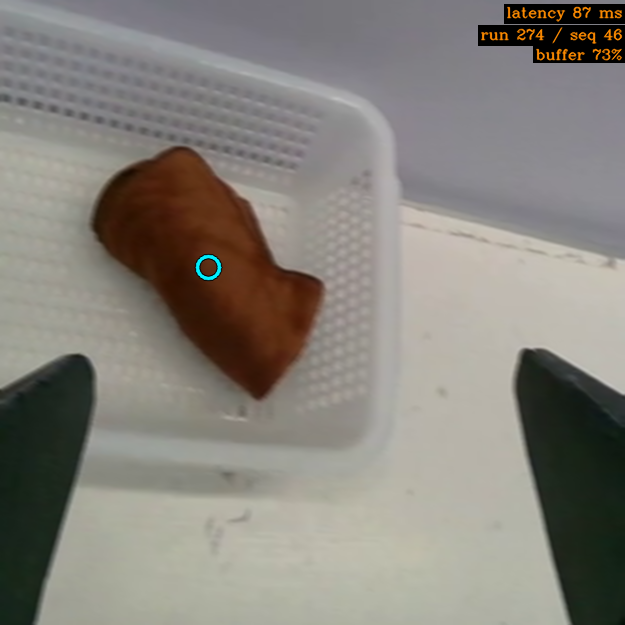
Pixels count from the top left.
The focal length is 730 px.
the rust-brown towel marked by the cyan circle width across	8.5 centimetres
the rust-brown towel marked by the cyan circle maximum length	16.7 centimetres
